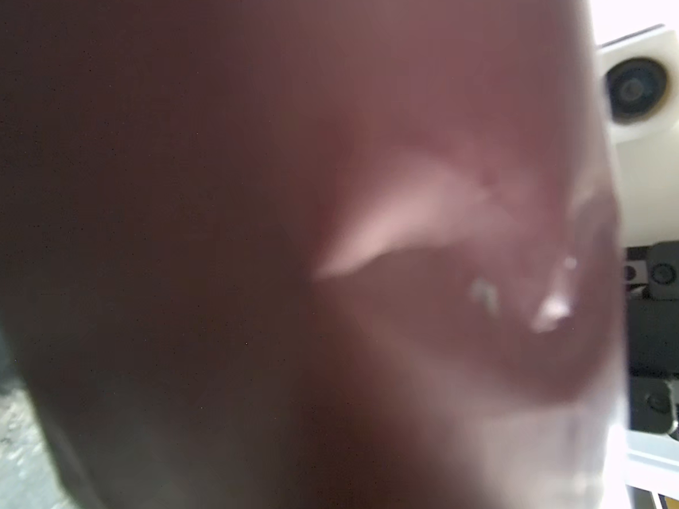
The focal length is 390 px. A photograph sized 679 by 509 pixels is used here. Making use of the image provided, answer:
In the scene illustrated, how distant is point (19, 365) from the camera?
8.8 cm

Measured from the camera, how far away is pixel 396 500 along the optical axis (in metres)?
0.077

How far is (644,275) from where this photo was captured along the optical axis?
0.143 metres

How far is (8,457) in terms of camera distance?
3.55 inches

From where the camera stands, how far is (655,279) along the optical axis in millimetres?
139

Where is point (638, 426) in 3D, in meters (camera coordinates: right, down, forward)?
(0.118, 0.063, 0.145)

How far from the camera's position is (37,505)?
0.097 metres

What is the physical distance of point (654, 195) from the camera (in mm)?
142

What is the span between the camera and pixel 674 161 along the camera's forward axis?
0.135m

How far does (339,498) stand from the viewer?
0.235 ft

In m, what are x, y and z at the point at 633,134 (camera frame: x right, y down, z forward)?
(0.113, -0.043, 0.138)

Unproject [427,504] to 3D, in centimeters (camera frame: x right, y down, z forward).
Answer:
(1.8, 4.6, 7.7)
